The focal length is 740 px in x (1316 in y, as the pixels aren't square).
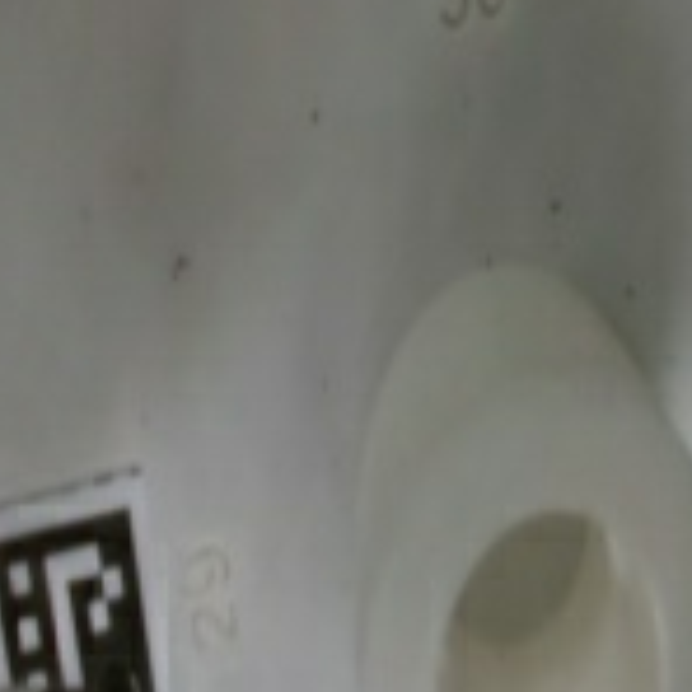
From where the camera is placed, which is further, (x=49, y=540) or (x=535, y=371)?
(x=49, y=540)

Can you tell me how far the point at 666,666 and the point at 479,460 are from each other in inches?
1.05

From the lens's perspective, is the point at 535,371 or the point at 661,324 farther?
the point at 661,324

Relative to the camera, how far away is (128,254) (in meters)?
0.098

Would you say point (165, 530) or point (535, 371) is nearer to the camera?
point (535, 371)

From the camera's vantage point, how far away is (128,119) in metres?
0.094

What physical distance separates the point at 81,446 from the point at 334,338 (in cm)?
3.5

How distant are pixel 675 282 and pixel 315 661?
6.0 centimetres

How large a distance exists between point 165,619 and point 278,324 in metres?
0.030

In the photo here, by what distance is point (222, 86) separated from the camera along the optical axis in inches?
3.70

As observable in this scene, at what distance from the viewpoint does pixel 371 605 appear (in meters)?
0.081

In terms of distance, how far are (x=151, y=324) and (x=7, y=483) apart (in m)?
0.024

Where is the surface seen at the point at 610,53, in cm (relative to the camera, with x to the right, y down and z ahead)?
(3.4, -2.1, 9.3)

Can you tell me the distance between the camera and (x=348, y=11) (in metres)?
0.092

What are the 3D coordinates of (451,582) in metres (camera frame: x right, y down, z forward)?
(0.011, 0.014, 0.079)

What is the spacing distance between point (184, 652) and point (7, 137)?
46 millimetres

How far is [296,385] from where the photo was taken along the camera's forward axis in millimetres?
102

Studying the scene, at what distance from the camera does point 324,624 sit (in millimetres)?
108

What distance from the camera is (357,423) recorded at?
0.103 m

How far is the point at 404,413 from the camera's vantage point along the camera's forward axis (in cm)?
9.2

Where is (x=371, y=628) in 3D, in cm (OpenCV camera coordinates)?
(0.3, 1.7, 8.1)
